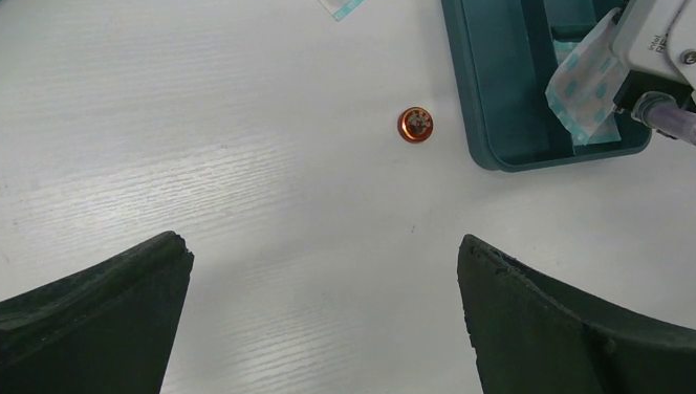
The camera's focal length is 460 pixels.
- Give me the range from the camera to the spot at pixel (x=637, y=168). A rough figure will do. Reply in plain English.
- The spot at pixel (x=637, y=168) sits 40 centimetres from the camera.
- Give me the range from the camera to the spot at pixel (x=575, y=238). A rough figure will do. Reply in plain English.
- The spot at pixel (x=575, y=238) sits 37 centimetres from the camera.
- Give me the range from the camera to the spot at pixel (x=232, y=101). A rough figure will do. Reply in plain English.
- The spot at pixel (x=232, y=101) sits 30 centimetres from the camera.
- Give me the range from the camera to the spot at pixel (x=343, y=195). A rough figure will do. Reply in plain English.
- The spot at pixel (x=343, y=195) sits 32 centimetres from the camera.
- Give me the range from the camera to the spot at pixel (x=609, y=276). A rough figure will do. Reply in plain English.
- The spot at pixel (x=609, y=276) sits 38 centimetres from the camera.
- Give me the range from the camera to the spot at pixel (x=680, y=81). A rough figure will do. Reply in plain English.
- The spot at pixel (x=680, y=81) sits 18 centimetres from the camera.
